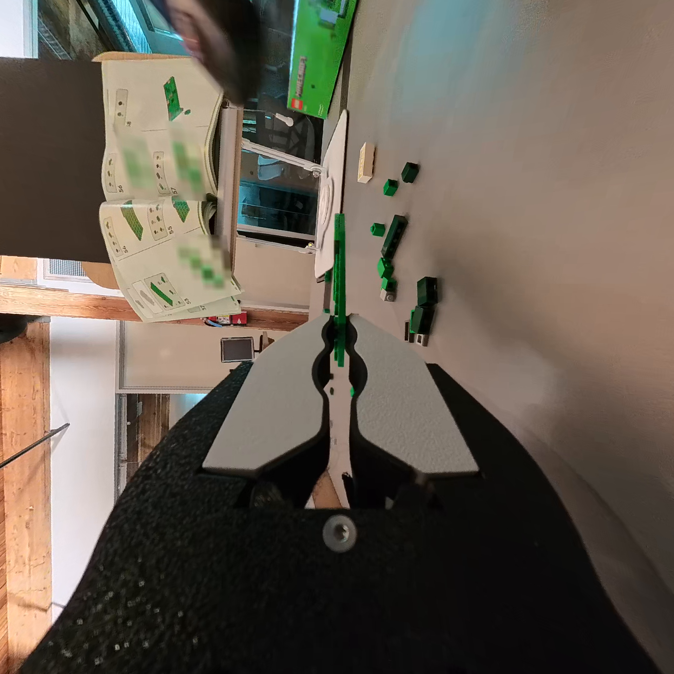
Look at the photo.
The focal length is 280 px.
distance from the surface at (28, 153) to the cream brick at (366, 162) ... 51.5 cm
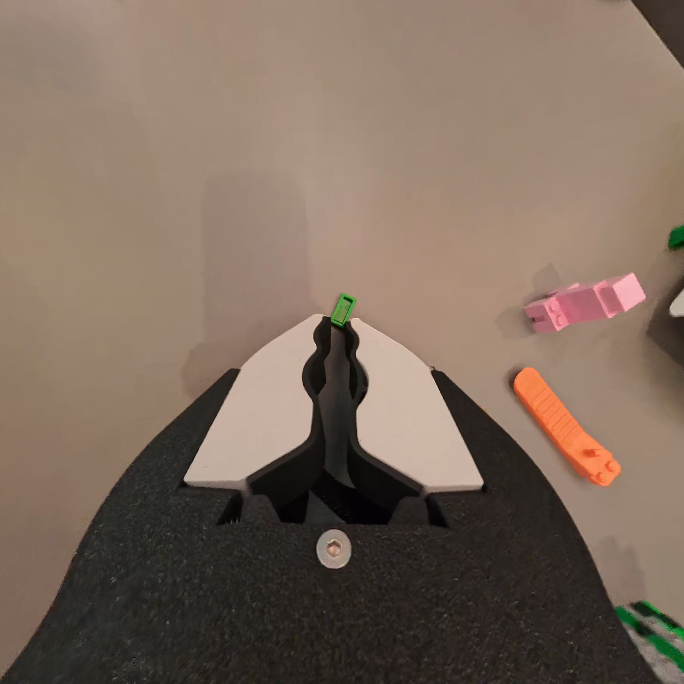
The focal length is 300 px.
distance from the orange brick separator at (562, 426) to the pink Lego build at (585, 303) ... 6.5 cm
